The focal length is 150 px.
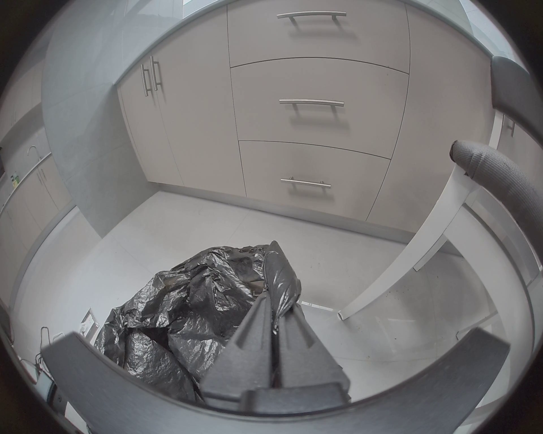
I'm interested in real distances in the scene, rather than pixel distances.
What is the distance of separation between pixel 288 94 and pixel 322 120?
0.355 feet

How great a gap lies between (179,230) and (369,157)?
2.514 feet

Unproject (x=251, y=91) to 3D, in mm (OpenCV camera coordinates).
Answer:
(-54, -340, 319)

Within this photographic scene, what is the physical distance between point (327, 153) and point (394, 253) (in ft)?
1.558

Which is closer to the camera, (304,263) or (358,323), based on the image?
(358,323)

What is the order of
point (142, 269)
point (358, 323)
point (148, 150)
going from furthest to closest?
point (148, 150) → point (142, 269) → point (358, 323)

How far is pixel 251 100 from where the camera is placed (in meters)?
0.337

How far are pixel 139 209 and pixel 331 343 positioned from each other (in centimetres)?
116.5

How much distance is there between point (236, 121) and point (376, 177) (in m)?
0.441

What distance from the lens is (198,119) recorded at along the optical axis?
0.420 m

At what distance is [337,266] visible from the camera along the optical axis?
0.457 meters

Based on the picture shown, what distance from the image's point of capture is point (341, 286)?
0.402 meters

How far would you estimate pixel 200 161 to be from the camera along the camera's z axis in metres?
0.540

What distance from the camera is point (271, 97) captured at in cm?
31.8

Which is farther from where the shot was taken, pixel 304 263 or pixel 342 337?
pixel 304 263

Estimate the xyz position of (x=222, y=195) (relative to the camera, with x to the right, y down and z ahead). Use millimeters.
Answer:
(-250, -107, 720)

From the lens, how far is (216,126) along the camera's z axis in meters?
0.421

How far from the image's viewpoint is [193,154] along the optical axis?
52.8 cm

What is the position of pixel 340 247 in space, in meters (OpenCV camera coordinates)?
(0.261, 0.113, 0.515)

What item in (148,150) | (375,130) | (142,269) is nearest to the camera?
(375,130)

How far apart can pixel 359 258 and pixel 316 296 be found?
21.9 centimetres

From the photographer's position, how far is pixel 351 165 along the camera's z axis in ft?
1.186

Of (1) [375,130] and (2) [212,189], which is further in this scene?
(2) [212,189]
